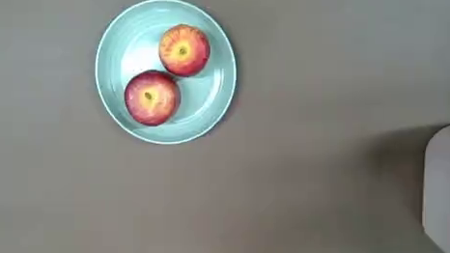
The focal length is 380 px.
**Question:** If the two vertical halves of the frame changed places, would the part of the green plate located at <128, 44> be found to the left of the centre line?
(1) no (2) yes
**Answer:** (1)

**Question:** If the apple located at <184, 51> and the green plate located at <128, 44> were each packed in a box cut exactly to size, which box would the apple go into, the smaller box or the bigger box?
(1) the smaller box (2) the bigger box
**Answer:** (1)

